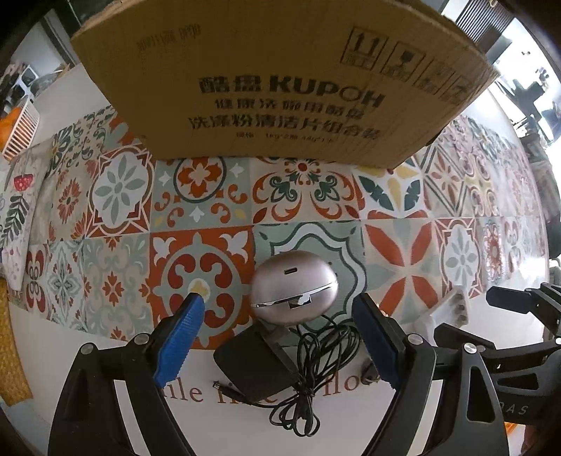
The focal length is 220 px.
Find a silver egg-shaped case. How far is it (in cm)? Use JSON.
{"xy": [294, 286], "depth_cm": 13.5}
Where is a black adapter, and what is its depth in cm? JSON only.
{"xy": [252, 364], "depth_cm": 12.6}
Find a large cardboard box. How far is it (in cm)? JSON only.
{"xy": [281, 80], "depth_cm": 8.8}
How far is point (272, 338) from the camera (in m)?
0.139
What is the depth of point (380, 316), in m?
0.085
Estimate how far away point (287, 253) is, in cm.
14.8
